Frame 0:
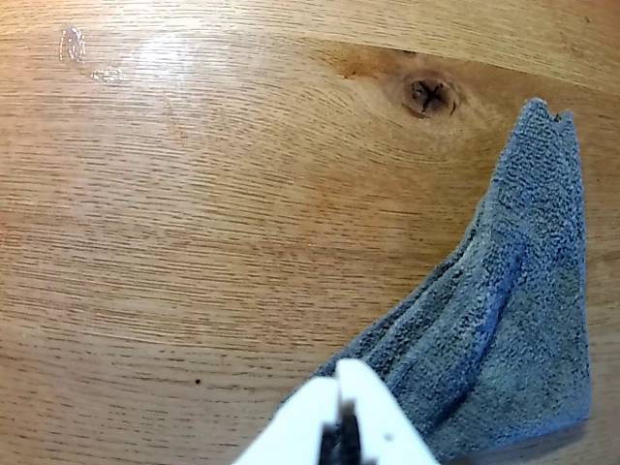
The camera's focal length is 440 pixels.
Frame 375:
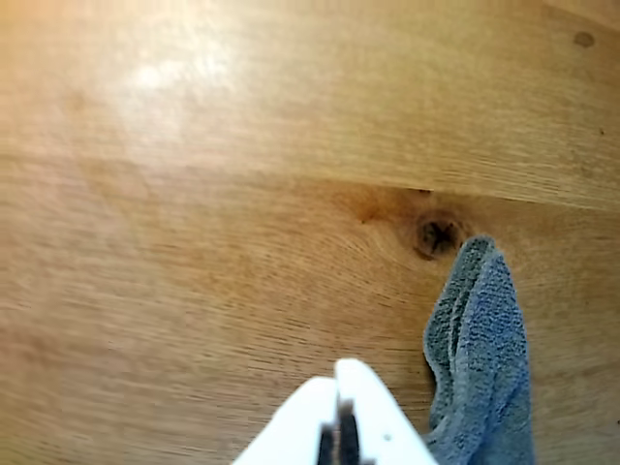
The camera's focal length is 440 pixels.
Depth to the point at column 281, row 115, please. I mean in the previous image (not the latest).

around 5.2 inches

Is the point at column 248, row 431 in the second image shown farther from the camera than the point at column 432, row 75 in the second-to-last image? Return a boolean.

false

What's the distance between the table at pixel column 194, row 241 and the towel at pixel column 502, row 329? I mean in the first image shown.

around 3.7 inches

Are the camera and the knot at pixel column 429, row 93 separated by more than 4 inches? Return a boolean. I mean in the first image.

true

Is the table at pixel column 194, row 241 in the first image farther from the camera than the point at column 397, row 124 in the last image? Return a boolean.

false

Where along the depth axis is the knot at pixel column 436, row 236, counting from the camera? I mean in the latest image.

around 5.5 inches

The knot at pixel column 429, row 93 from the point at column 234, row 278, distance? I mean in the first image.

around 3.5 inches

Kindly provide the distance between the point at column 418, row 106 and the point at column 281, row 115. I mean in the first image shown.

around 1.8 inches

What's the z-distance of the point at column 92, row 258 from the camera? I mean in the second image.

around 5.2 inches

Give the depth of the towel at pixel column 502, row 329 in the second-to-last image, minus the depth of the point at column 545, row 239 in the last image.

-0.9 inches

